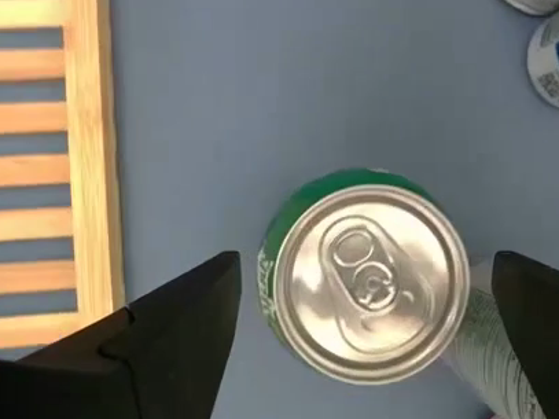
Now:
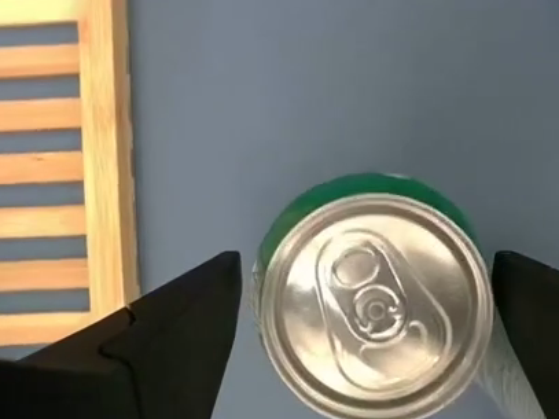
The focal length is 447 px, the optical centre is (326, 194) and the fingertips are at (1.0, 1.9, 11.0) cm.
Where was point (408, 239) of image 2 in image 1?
[397, 224]
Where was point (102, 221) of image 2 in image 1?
[89, 223]
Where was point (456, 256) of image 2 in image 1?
[438, 237]
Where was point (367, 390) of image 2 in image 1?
[364, 353]
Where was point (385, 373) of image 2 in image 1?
[380, 338]
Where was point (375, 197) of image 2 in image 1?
[369, 187]
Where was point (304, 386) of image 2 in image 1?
[310, 352]
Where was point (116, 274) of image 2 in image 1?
[103, 274]
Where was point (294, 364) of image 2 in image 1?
[301, 334]
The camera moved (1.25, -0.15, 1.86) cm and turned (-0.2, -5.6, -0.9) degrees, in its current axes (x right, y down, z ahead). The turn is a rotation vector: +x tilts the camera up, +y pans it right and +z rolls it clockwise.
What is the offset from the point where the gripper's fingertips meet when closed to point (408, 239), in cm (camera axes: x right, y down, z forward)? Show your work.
Match in image 1: (397, 224)
Lens distortion: small
Corrected for the turn = (397, 224) rotated by (0.2, 5.6, 0.9) degrees = (442, 225)
Disparity in x = 442 - 408 = 34 px
Pixels from centre = 442 - 326 = 116 px
Depth = (focal length * move right - pixels from centre * move ahead) / disparity = (447 * 1.25 - 116 * 1.86) / 34 = (558.75 - 215.76) / 34 = 342.99 / 34 = 10.1 cm
Right of the camera = (x - centre x) * depth / focal length = (408 - 326) * 10.1 / 447 = 1.9 cm
Down from the camera = (y - centre y) * depth / focal length = (239 - 194) * 10.1 / 447 = 1.0 cm
From the fingertips = (right, down, depth) - fingertips = (1.9, 1.0, 10.1) - (1.0, 1.9, 11.0) = (0.9, -0.9, -0.9) cm
Would the fingertips close on that exact spot? maybe
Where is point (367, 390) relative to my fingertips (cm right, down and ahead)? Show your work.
Match in image 1: (364, 353)
Lens distortion: small
Corrected for the turn = (364, 353) rotated by (0.2, 5.6, 0.9) degrees = (406, 354)
Disparity in x = 406 - 367 = 39 px
Pixels from centre = 406 - 326 = 80 px
Depth = (focal length * move right - pixels from centre * move ahead) / disparity = (447 * 1.25 - 80 * 1.86) / 39 = (558.75 - 148.8) / 39 = 409.95 / 39 = 10.5 cm
Right of the camera = (x - centre x) * depth / focal length = (367 - 326) * 10.5 / 447 = 1.0 cm
Down from the camera = (y - centre y) * depth / focal length = (390 - 194) * 10.5 / 447 = 4.6 cm
From the fingertips = (right, down, depth) - fingertips = (1.0, 4.6, 10.5) - (1.0, 1.9, 11.0) = (0.0, 2.7, -0.5) cm
Would the fingertips close on that exact spot? no
